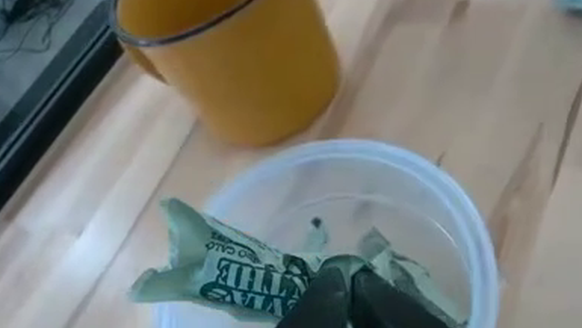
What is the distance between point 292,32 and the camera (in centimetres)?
26.0

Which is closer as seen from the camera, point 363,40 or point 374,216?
point 374,216

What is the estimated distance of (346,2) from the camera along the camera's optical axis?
359 mm

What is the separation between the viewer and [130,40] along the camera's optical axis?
9.87 inches

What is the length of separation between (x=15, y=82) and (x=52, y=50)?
22.9 centimetres

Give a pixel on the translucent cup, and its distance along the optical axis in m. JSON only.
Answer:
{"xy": [452, 216], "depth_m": 0.143}

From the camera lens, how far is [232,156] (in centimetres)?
31.3

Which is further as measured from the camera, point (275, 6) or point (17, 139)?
point (17, 139)

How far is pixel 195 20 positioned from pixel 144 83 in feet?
0.335

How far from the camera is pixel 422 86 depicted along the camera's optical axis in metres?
0.286

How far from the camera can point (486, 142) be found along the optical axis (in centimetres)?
24.8

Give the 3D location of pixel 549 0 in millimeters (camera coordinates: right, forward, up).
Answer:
(150, 287, 94)

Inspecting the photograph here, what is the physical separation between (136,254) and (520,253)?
0.698 ft

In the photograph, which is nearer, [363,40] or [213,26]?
[213,26]

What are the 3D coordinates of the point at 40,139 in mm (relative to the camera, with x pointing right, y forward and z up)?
(-200, 398, 19)

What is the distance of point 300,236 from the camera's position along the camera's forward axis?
19.5 centimetres

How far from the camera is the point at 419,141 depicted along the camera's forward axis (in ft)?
0.869

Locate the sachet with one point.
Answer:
(300, 277)

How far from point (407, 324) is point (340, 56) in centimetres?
27.1
